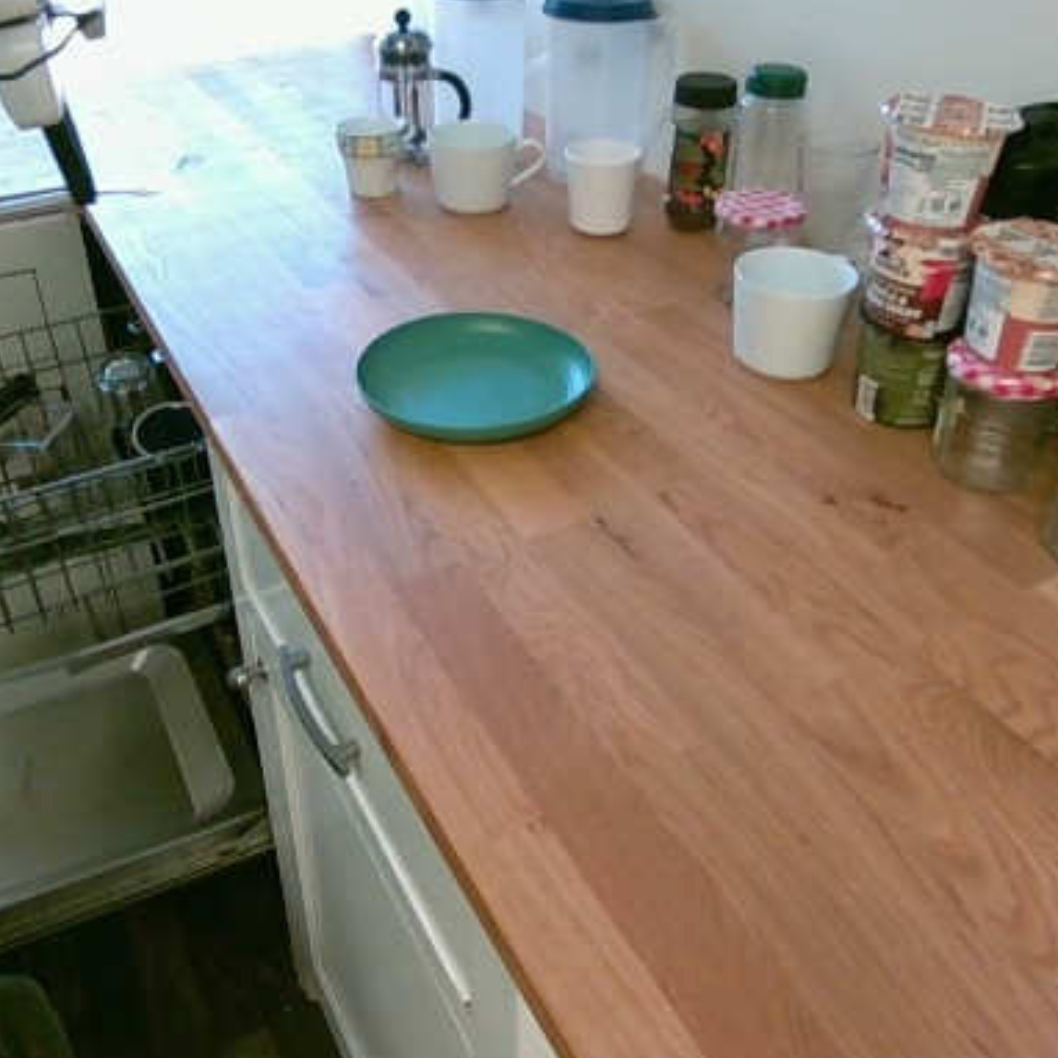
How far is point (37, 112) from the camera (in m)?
0.841
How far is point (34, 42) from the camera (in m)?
0.820
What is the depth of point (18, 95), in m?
0.831
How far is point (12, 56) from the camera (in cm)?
81.9
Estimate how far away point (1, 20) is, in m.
0.813
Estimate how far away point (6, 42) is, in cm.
81.6
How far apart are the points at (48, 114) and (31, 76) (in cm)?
3.1
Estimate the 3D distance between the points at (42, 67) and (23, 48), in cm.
1.8
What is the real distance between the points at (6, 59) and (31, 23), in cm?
3.4
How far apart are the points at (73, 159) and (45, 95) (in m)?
0.115
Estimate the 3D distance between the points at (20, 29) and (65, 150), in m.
0.137
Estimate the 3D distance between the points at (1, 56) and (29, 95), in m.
0.033
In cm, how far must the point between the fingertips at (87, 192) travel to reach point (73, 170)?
3.1
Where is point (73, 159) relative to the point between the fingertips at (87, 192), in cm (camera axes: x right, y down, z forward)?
0.1, -2.2, -3.4
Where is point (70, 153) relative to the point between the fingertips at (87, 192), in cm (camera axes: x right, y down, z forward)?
0.0, -2.6, -3.8
